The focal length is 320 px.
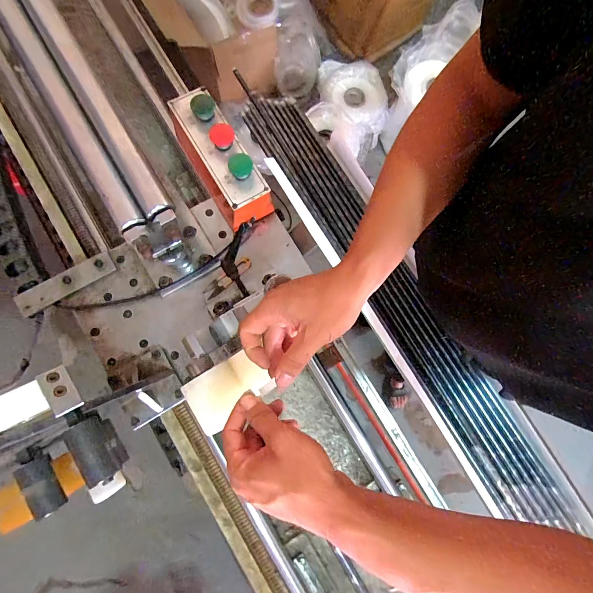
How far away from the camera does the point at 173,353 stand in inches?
22.59

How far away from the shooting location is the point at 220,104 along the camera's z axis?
1.57 m

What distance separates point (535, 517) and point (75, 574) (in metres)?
1.55

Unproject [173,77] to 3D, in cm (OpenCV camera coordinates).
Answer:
(-30.0, -53.1, 78.7)

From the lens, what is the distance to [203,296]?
594 mm

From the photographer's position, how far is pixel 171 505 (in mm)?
1228

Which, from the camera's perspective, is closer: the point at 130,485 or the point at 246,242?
the point at 246,242

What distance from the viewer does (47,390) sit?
0.31m

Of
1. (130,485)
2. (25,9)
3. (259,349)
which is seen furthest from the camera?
(130,485)

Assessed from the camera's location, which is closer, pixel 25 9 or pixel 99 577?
pixel 25 9

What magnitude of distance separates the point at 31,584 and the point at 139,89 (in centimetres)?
171.1

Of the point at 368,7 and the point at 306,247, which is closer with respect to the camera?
the point at 306,247

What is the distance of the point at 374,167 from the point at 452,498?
1.50 metres

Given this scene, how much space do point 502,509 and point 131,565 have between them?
1350mm

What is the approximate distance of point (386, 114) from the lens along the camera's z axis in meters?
1.44

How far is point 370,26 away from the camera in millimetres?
1476

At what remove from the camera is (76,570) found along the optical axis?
121.4 centimetres

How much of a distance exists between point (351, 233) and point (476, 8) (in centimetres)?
138.9

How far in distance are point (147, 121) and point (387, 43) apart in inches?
59.97

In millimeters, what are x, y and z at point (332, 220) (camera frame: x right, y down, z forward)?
(70, -147, 625)

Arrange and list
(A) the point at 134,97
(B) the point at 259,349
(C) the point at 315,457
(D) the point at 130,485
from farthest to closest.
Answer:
(D) the point at 130,485 > (A) the point at 134,97 > (B) the point at 259,349 > (C) the point at 315,457

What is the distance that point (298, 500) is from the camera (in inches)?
10.27

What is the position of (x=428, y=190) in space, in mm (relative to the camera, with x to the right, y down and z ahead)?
(144, -116, 354)
